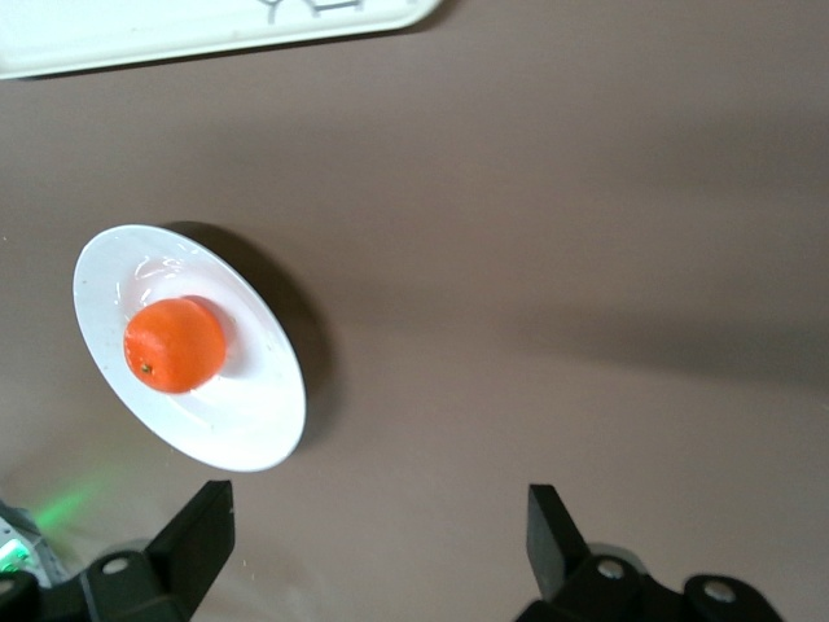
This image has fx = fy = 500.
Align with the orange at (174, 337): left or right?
left

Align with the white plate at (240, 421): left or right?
left

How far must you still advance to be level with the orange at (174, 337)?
0.205 m

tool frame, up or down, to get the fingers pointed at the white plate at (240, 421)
down

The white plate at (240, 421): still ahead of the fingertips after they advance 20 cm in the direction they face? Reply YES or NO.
YES

